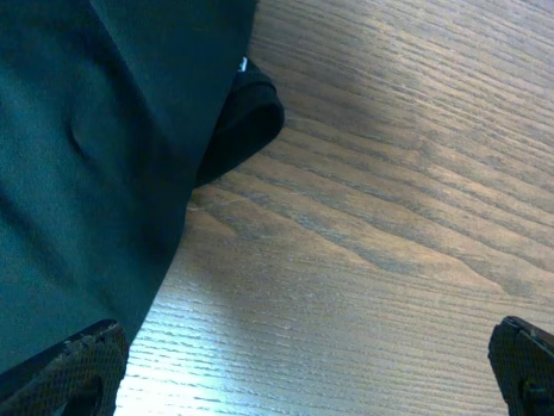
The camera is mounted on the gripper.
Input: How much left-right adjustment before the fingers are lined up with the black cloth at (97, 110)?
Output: left: 8.8cm
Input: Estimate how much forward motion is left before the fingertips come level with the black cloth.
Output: 9.0cm
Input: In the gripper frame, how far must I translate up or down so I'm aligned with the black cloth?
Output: up: 3.6cm
